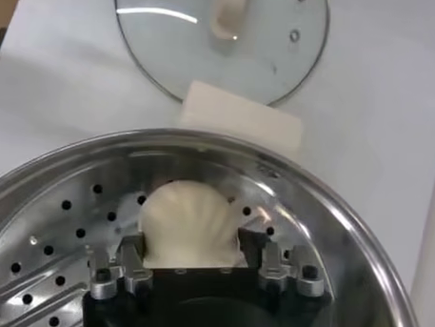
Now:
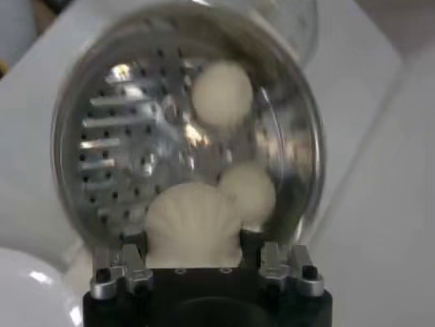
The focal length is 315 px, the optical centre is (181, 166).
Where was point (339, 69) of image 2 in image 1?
[377, 35]
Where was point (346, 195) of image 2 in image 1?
out of view
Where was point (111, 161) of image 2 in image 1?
out of view
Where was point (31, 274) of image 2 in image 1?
out of view
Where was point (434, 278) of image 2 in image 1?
out of view
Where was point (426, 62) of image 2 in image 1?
out of view
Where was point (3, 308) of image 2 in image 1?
out of view
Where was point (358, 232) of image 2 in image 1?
out of view
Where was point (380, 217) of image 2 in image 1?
out of view
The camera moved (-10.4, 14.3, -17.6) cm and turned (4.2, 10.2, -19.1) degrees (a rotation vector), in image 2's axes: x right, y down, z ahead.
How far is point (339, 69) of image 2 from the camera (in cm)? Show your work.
In image 1: (377, 35)
Lens distortion: small
Corrected for the turn = (377, 35) rotated by (-4.2, -10.2, 19.1) degrees = (328, 126)
Parallax in y = 126 - 69 = 57 px
Pixels from centre = 126 - 166 = -40 px
Depth = (focal length * move down - pixels from centre * move ahead) / parallax = (315 * 14.3 - (-40) * (-17.6)) / 57 = (4504.5 - 704) / 57 = 3800.5 / 57 = 66.7 cm
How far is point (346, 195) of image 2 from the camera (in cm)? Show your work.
In image 1: out of view, so can't triangulate
Depth by eye ≈ 63.1 cm
